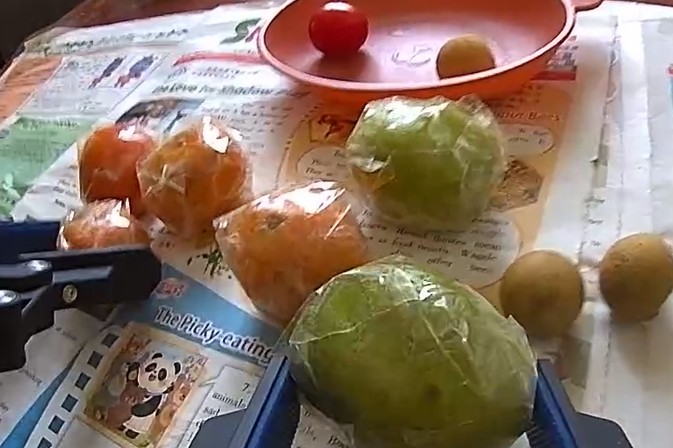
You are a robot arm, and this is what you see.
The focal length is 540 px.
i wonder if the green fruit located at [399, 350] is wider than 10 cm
No.
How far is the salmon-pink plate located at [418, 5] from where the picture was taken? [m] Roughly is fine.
0.29 m.
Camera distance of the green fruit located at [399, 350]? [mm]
101 mm.
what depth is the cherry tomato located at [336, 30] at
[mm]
254 mm.
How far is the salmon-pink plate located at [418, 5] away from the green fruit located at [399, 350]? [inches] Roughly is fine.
9 in.
